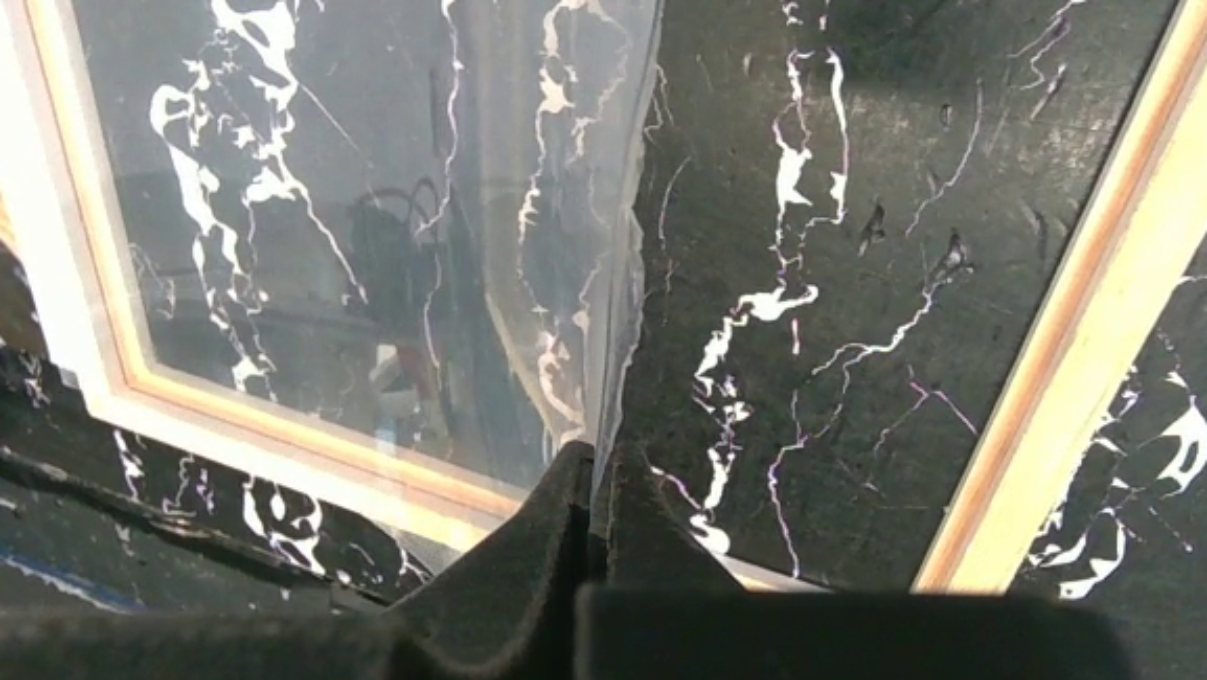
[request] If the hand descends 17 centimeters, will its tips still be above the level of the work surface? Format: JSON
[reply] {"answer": false}
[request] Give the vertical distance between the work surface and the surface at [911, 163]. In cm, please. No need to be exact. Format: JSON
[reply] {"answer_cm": 0}
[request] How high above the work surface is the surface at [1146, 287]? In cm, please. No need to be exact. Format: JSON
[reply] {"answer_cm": 2}
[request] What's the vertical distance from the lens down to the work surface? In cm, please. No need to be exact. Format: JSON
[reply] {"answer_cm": 22}
